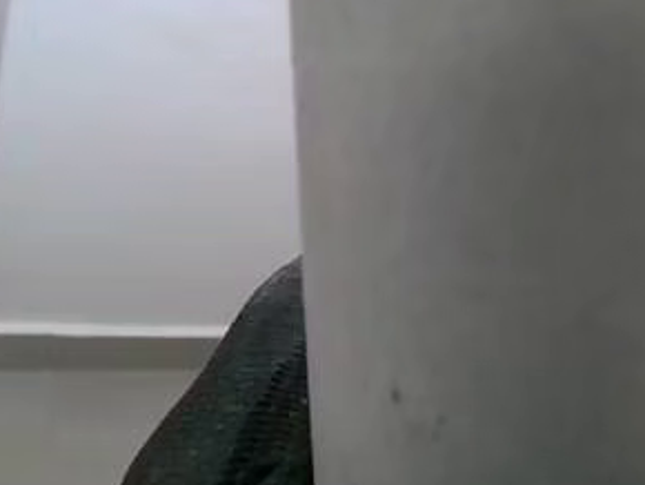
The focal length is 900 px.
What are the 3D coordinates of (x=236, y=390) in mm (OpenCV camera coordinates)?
(-6, 11, 70)

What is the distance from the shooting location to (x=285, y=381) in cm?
7.0

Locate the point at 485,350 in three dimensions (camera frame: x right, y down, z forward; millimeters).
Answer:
(10, 6, 54)

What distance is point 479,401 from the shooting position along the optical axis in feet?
0.177

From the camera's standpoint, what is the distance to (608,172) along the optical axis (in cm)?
5.2

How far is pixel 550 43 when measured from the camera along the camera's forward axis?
0.052 meters

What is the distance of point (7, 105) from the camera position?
1081 millimetres

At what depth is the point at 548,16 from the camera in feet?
0.168

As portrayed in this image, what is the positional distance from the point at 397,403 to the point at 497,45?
0.073 feet

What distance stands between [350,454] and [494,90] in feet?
0.080

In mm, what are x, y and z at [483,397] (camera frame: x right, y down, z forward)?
(9, 9, 54)

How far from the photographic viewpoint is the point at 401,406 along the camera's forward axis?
5.6cm

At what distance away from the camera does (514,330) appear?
53mm

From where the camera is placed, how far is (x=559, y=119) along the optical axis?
52mm
